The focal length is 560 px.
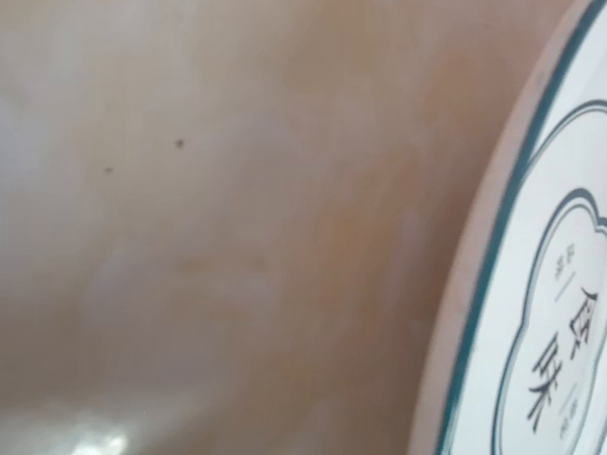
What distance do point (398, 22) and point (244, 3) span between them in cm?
3.9

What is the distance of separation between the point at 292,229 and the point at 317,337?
2.3 centimetres

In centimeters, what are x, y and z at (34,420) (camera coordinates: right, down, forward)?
(-3.6, 2.5, 8.7)

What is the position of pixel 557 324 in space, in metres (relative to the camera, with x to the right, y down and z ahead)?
(0.070, 0.025, 0.144)

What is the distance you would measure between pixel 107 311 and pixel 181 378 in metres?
0.02

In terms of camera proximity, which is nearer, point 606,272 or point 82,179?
point 82,179

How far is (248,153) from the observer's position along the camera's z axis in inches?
4.04

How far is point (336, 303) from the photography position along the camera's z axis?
120 millimetres

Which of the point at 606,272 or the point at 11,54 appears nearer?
the point at 11,54

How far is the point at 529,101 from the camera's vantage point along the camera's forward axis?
0.280 feet

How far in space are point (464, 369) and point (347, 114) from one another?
0.193 ft

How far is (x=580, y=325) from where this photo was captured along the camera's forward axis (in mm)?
156

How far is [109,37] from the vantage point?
8.6 centimetres

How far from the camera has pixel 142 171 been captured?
92 mm

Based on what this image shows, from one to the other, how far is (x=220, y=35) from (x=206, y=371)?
5.4 centimetres

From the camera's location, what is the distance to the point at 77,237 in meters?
0.09

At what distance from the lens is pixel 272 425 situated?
0.11 metres

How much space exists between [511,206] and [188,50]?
0.182ft

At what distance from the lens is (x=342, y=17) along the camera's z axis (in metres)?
0.11

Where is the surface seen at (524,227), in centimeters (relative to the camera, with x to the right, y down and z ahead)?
(5.0, 0.0, 11.9)
